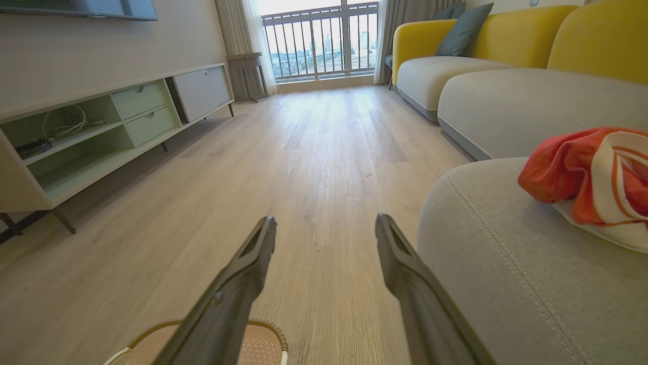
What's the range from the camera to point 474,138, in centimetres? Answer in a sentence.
From the lens, point 474,138 is about 115.3 cm away.
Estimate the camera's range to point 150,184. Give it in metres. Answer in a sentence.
The estimated depth of point 150,184 from the camera is 1.443 m.
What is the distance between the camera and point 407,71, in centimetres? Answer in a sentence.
Point 407,71 appears at a camera distance of 238.2 cm.
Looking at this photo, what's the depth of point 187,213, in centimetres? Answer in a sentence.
From where the picture was taken, point 187,213 is about 112.1 cm away.
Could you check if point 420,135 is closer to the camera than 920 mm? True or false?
false
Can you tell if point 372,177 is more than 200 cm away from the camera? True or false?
false
